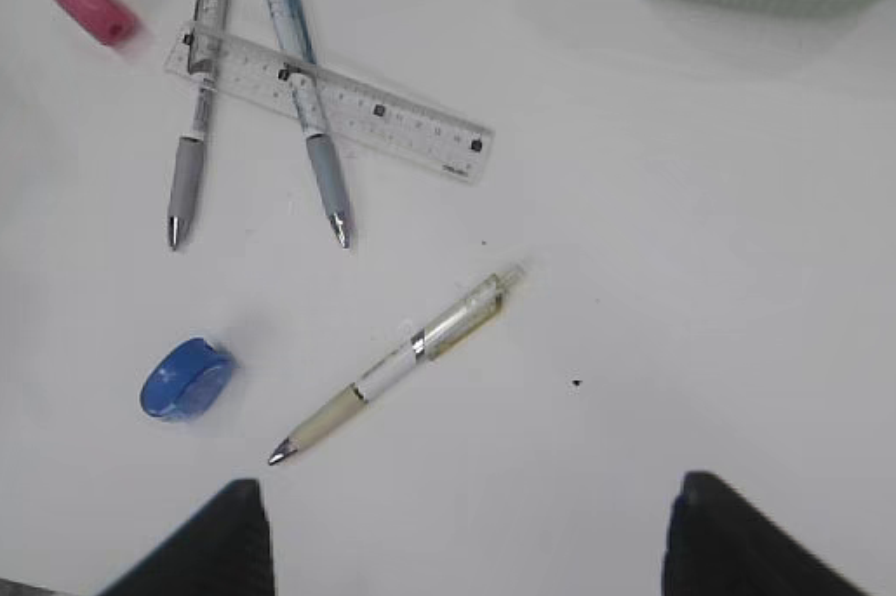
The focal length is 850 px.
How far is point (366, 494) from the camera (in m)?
0.41
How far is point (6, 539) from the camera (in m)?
0.43
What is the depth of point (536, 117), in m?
0.41
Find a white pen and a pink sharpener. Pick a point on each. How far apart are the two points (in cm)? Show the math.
White pen: pixel (461, 318), depth ~ 39.9 cm
Pink sharpener: pixel (110, 23), depth ~ 41.9 cm
Difference in the image plane ~ 22.4 cm
Depth difference = 41.9 - 39.9 = 2.0 cm
Distance = sqrt(difference in the image plane**2 + depth difference**2) = sqrt(22.4**2 + 2.0**2) = 22.5 cm
